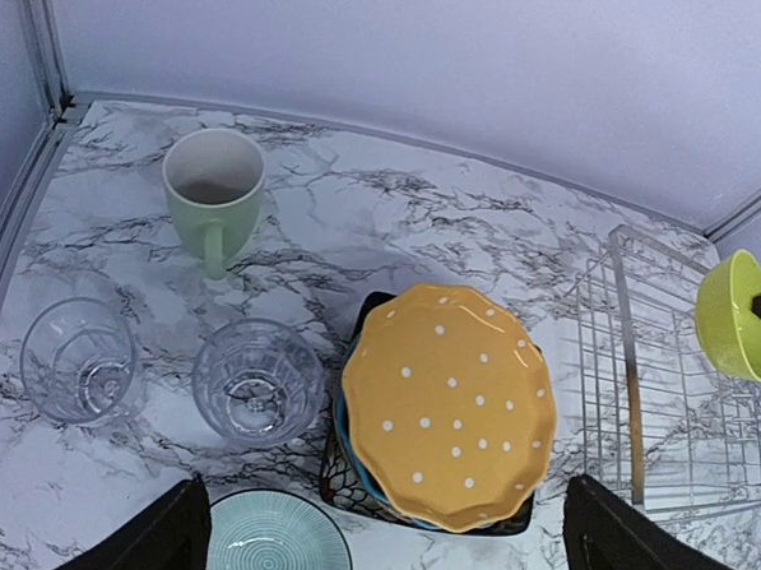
With the gripper not moving, is it right or left that the pale green mug must go in the image to align with it?
right

Which sideways direction is toward the lime green bowl at (737, 339) for the gripper, left or right?
right

Hey, the gripper's getting a bit close to the blue plate at (273, 536) — which way should it scoot sideways to line up?
left

Quick check: if the gripper pushes 10 inches straight ahead, do the fingertips go beyond the lime green bowl at (737, 339)? Answer yes or no.
yes

Can you tell me whether the gripper should move up or down in the image to get away from the pale green mug?
down

gripper goes 2.2 inches forward, fingertips short of the blue plate at (273, 536)? Answer yes or no.
yes

Which direction on screen, down or up, brings the pale green mug to the blue plate at (273, 536)?
down

in the photo, does the lime green bowl at (737, 339) have to go down or up to get to the pale green mug?
up

